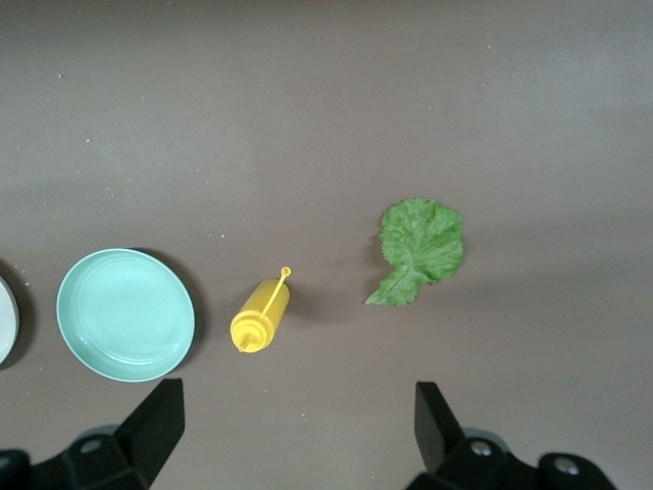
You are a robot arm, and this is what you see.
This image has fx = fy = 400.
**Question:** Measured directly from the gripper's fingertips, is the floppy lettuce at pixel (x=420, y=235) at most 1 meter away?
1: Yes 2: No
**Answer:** 1

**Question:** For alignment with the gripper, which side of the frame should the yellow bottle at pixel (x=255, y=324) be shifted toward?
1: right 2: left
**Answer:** 1

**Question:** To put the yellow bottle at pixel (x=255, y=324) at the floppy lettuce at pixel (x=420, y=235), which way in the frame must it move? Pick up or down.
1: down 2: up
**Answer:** 2

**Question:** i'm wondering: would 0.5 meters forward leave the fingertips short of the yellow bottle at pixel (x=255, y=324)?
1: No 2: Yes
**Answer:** 1

